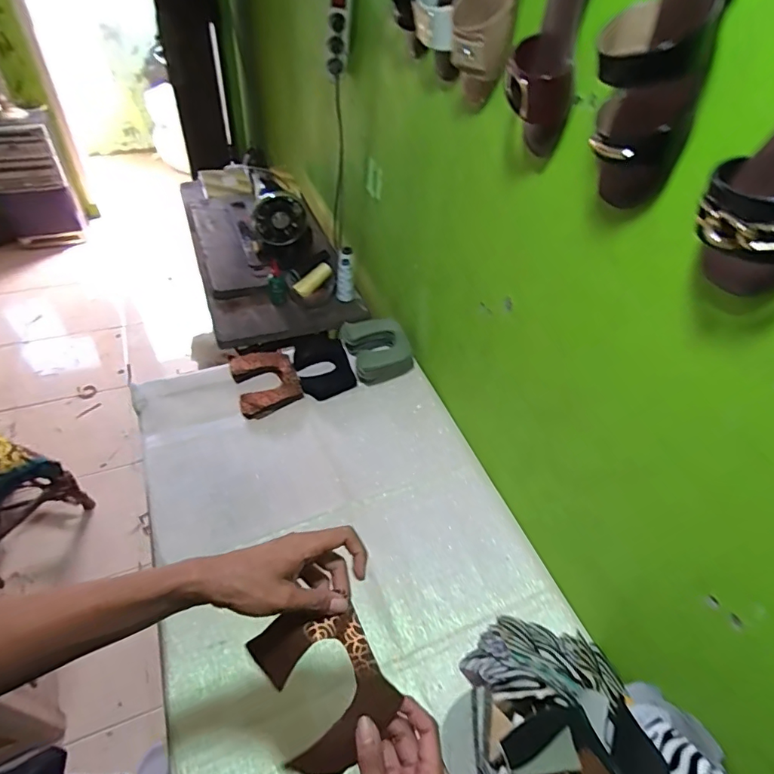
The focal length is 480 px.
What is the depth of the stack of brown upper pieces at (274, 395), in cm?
105.1
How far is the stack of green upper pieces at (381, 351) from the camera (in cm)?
111.8
